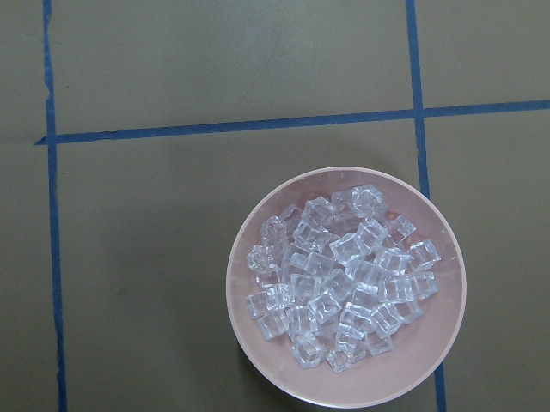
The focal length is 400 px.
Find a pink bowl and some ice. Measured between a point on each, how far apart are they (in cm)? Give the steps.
Pink bowl: pixel (376, 379), depth ≈ 35.5 cm
Ice: pixel (348, 249), depth ≈ 37.6 cm
Difference across the image ≈ 11.6 cm
Depth difference = 37.6 - 35.5 = 2.1 cm
Straight-line distance = √(difference across the image² + depth difference²) = √(11.6² + 2.1²) = 11.8 cm
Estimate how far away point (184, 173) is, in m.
0.435
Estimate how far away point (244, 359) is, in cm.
42.6
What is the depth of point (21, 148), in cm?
43.8
